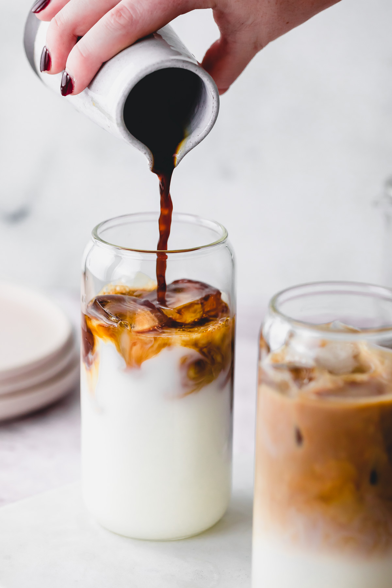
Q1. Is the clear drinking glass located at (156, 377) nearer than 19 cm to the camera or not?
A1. no

